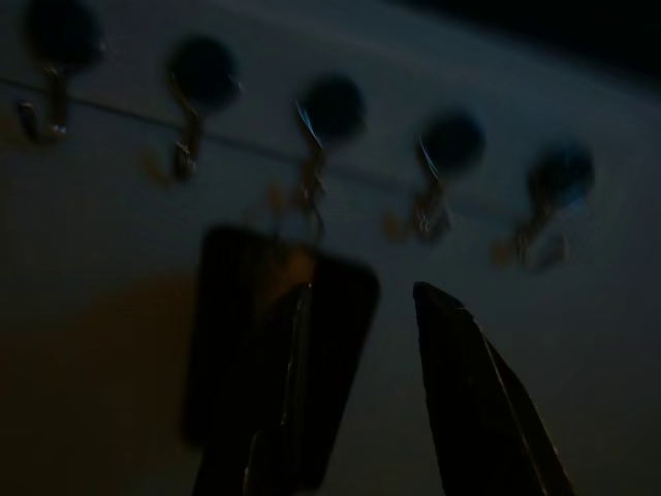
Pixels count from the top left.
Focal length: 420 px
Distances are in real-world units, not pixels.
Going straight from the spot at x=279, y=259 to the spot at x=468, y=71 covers 8.6 cm.
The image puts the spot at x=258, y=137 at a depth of 13.4 cm.
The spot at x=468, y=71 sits 13.6 cm from the camera.
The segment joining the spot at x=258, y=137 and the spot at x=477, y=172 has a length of 7.5 cm.
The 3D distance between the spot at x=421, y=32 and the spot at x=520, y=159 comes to 5.4 cm.
